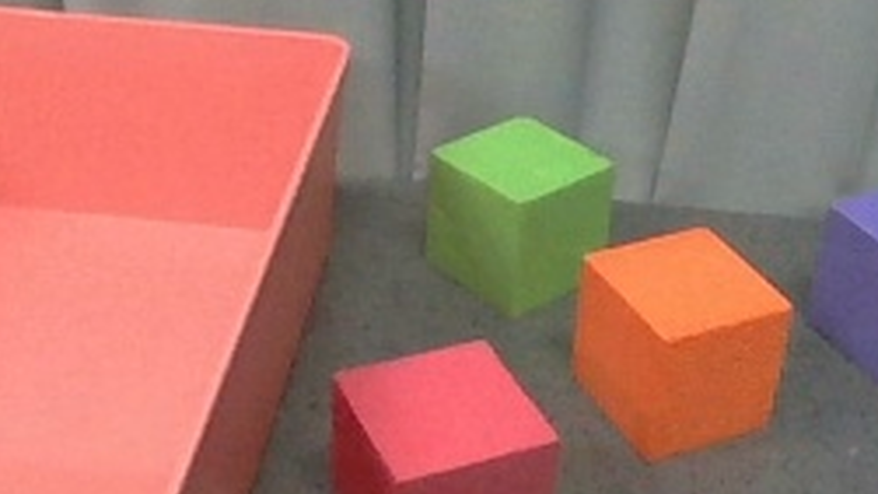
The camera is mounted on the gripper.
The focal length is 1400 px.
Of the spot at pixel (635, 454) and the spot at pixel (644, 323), the spot at pixel (635, 454) is lower.
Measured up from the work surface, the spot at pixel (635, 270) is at 0.062 meters.
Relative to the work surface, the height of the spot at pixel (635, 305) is 0.062 meters.
